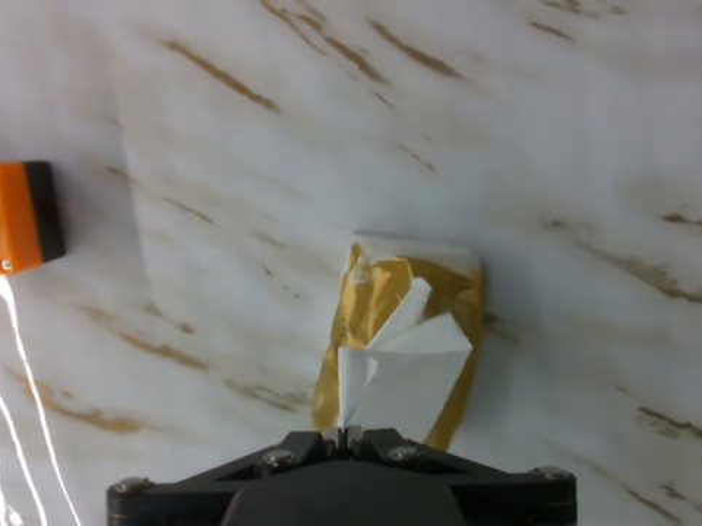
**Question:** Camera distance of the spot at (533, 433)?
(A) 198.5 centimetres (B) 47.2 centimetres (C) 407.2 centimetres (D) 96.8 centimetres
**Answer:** B

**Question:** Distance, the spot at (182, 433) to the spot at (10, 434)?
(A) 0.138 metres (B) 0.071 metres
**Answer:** A

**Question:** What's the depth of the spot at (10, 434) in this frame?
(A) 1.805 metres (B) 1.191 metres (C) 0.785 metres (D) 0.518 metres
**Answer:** D

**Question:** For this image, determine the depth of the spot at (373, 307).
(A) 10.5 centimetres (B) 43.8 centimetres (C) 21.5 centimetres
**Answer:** B

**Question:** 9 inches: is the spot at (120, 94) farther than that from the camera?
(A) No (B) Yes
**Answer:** B

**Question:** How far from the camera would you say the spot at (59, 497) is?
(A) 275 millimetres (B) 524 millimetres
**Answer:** B

